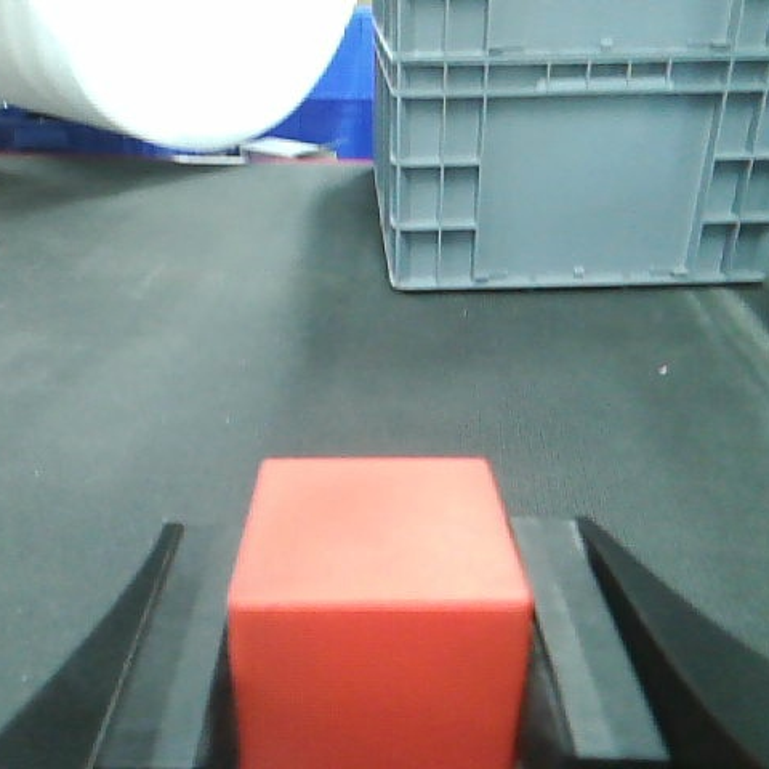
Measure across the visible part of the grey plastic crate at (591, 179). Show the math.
Actual size ~ 22.8 cm
Opposite edges: (589, 286), (595, 57)
Size in pixels = sqrt((595 - 589)**2 + (286 - 57)**2) = 229 px
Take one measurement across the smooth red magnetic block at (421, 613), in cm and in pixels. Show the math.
Actual size ~ 3.7 cm
Opposite edges: (229, 613), (532, 613)
Size in pixels = 532 - 229 = 303 px
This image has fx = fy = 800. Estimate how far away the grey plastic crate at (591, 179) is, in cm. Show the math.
Depth = focal length * actual size / size in pixels = 800 * 22.8 / 229 = 79.7 cm
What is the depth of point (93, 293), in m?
0.865
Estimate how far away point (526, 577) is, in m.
0.102
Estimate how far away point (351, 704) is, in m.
0.092
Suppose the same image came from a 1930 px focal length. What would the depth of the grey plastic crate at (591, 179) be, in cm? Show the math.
Depth = focal length * actual size / size in pixels = 1930 * 22.8 / 229 = 192.2 cm
